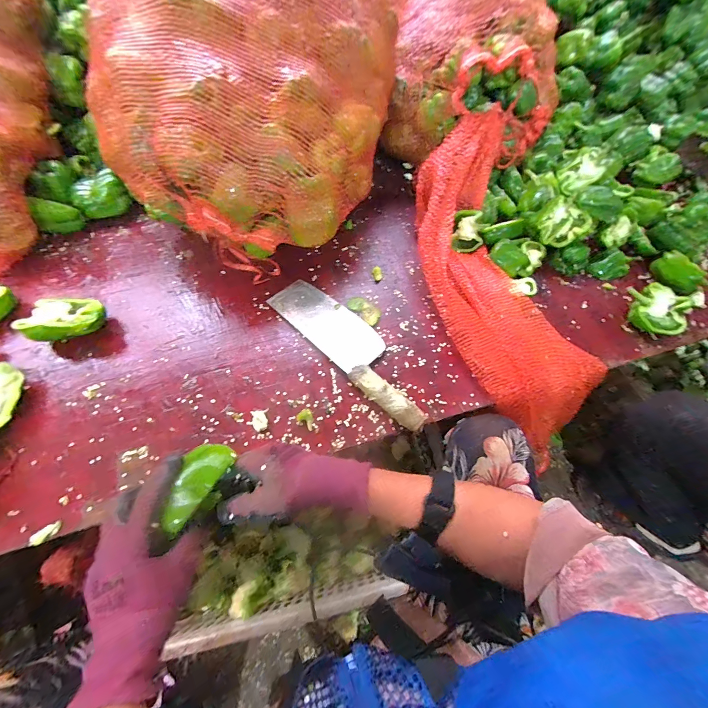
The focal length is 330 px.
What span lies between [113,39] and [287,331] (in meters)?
0.433

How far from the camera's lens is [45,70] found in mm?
588

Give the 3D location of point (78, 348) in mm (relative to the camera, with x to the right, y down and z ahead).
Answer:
(-431, -9, 514)

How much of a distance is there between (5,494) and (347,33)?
770 millimetres

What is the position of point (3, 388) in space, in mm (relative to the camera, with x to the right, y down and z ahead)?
(-473, 46, 443)

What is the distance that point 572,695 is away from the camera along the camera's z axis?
21.2 centimetres

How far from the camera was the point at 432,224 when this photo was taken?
1.930ft

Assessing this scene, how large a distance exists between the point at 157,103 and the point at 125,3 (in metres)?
0.146

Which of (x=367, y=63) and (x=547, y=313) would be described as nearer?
(x=367, y=63)

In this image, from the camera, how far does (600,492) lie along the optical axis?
0.691 m

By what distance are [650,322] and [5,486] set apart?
3.167 ft

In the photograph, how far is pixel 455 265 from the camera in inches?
23.17

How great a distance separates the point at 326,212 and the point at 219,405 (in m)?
0.333

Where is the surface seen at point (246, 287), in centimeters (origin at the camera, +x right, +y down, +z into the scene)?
(-19.0, -11.6, 58.0)

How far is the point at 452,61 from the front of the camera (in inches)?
22.70

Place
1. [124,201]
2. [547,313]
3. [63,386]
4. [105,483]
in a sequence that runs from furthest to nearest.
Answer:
[124,201] → [547,313] → [63,386] → [105,483]

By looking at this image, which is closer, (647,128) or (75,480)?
(75,480)

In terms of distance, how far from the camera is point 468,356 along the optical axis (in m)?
0.521

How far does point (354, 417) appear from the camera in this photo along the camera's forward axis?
0.482 meters

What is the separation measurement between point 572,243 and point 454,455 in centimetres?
46.9

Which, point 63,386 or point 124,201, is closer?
point 63,386

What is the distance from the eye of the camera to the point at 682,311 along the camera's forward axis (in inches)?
21.22

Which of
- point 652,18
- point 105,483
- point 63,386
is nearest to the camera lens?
point 105,483
